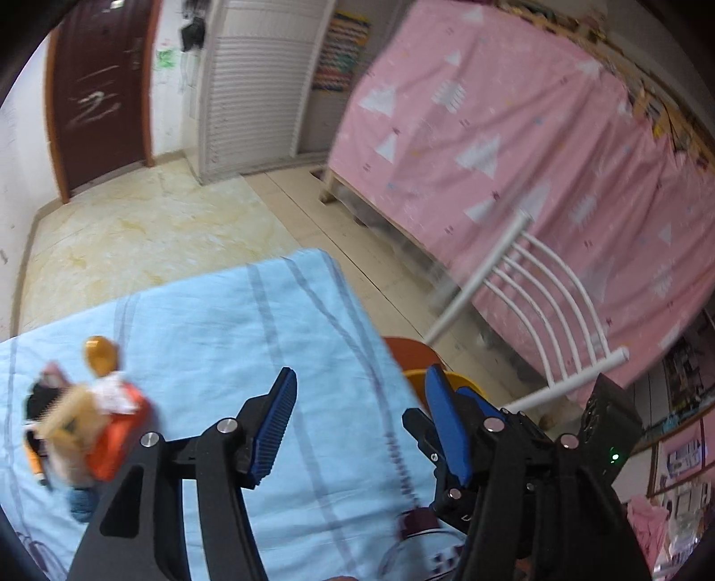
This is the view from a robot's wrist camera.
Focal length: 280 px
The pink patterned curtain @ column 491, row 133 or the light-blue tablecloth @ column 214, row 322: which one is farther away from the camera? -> The pink patterned curtain lies farther out.
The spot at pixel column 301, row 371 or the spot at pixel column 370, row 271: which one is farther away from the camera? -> The spot at pixel column 370, row 271 lies farther out.
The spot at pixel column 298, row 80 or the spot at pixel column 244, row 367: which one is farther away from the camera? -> The spot at pixel column 298, row 80 lies farther out.
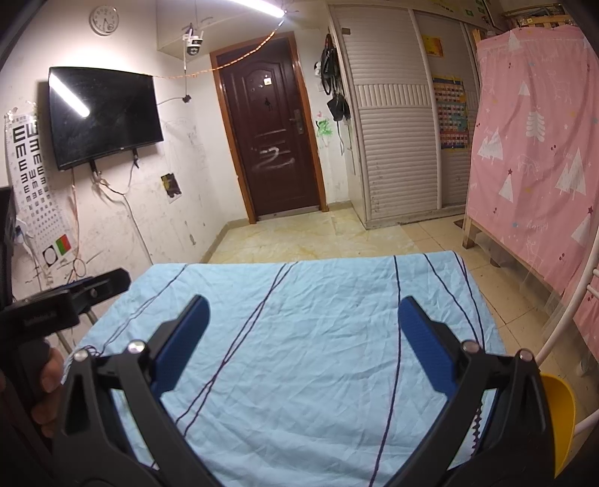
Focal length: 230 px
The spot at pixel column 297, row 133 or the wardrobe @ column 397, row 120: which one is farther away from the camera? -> The spot at pixel column 297, row 133 lies farther out.
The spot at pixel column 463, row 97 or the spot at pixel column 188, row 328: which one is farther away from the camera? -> The spot at pixel column 463, row 97 lies farther out.
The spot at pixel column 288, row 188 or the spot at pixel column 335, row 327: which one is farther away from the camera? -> The spot at pixel column 288, row 188 lies farther out.
